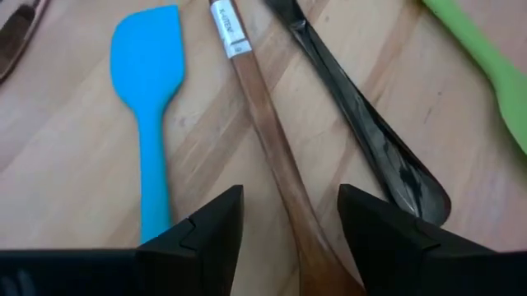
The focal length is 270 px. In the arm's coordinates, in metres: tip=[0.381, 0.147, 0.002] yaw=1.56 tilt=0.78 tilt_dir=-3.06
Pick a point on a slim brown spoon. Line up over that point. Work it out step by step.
Slim brown spoon: pixel (326, 279)
Spot straight below the gripper: (291, 193)
Error right in the picture ≈ 0.011 m
Error up in the picture ≈ -0.032 m
Picture right, in the arm's axes = (cos(yaw), sin(yaw)) = (cos(1.56), sin(1.56)) = (0.011, 1.000)
Picture up, in the arm's axes = (-sin(yaw), cos(yaw)) = (-1.000, 0.011)
Move = error right × picture right + error up × picture up = 0.011 × (0.011, 1.000) + (-0.032) × (-1.000, 0.011) = (0.032, 0.011) m
Target = tip + move = (0.381, 0.147) + (0.032, 0.011) = (0.413, 0.158) m
Distance to move = √(0.032² + 0.011²) = 0.034 m
Already lined up (within 0.02 m)? 0.034 ≥ 0.02, so no
